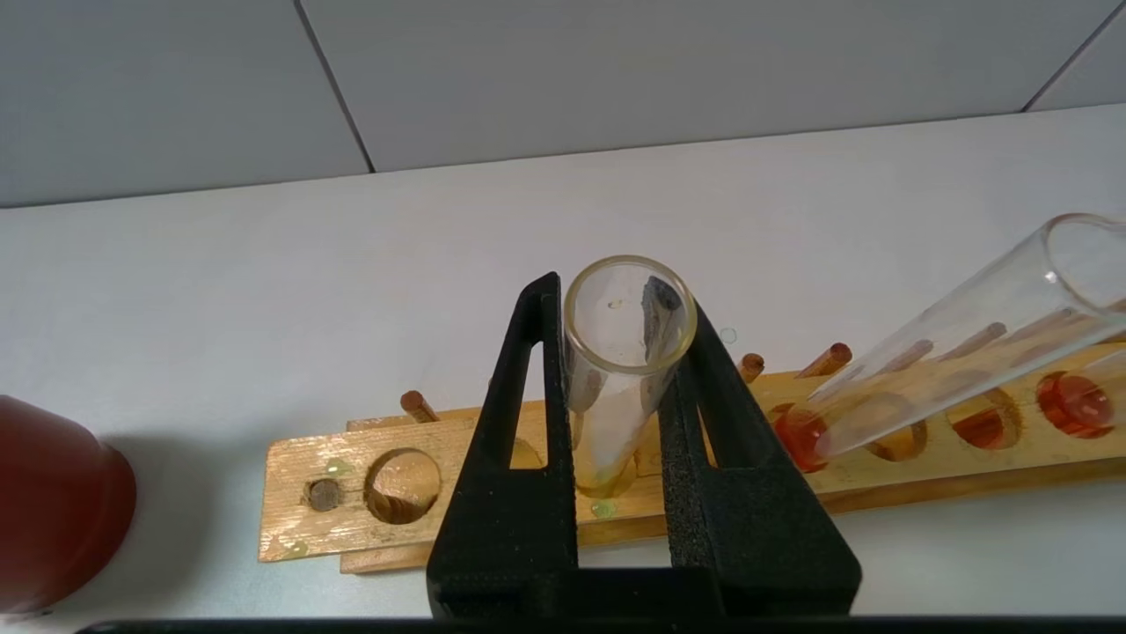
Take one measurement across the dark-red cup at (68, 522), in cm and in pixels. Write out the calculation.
Real size ≈ 7.3 cm
Endpoints: (68, 420), (68, 594)
Size in the image = 594 − 420 = 174 px
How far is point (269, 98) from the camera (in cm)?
28.7
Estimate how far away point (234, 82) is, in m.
0.28
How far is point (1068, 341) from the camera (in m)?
0.09
